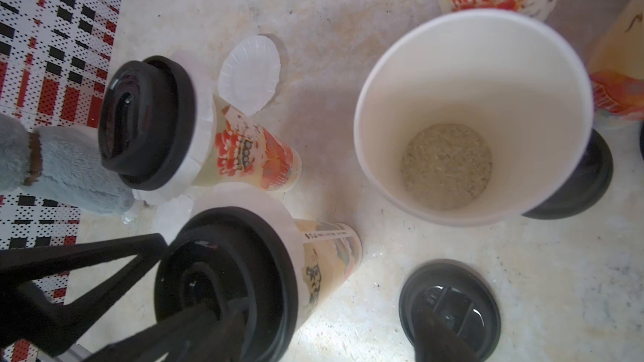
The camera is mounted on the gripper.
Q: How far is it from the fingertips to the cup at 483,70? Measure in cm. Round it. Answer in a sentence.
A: The Euclidean distance from the gripper fingertips to the cup at 483,70 is 14 centimeters.
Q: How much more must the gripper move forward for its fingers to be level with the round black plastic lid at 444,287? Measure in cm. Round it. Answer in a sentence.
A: Depth-wise, along the approach, the round black plastic lid at 444,287 lies in front of the fingers by 11 centimeters.
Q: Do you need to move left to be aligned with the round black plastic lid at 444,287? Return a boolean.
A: false
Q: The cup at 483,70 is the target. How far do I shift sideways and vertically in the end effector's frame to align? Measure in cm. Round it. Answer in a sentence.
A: The in-plane displacement from the gripper axis to the cup at 483,70 amounts to 8 centimeters to the right and 8 centimeters up.
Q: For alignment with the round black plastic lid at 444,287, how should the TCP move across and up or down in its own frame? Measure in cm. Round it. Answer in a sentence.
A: In the gripper frame, pointing the fingers straight at the round black plastic lid at 444,287 calls for a shift of 11 centimeters to the right and 9 centimeters down.
